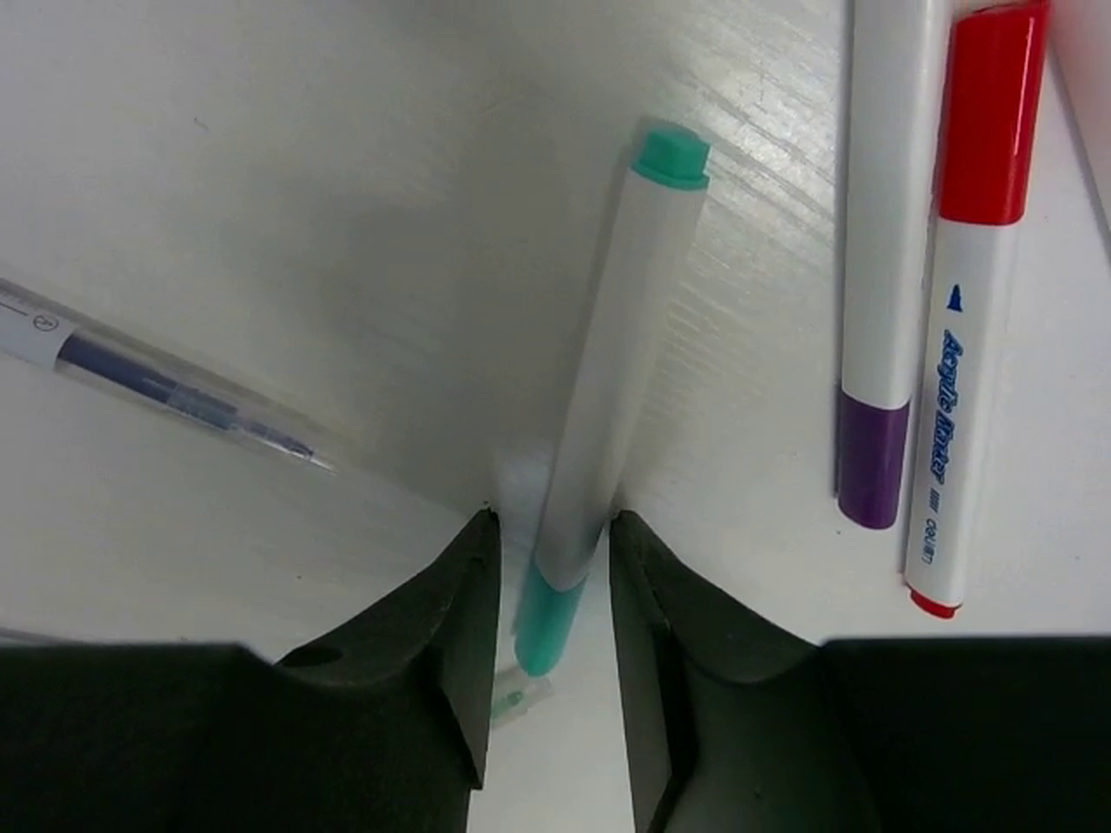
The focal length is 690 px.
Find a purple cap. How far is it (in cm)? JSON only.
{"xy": [870, 432], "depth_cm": 13.0}
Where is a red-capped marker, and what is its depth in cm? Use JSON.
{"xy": [997, 65], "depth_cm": 10.0}
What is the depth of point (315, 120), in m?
0.106
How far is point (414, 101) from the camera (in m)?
0.105
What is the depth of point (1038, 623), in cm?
16.9
